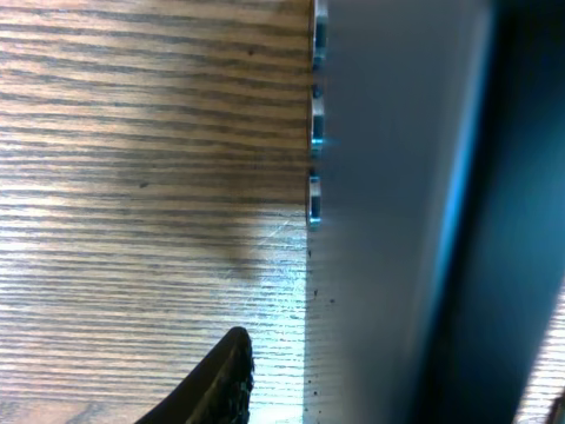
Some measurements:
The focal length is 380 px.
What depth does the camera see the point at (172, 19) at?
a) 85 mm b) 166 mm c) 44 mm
a

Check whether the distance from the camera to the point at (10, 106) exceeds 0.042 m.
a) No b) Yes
b

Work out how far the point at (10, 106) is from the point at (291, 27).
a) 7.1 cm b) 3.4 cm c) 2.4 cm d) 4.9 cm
a

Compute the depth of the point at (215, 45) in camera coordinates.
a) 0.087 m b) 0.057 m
a

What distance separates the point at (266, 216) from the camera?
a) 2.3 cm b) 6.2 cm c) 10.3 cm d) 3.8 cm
c

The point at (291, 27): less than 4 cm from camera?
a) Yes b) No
b

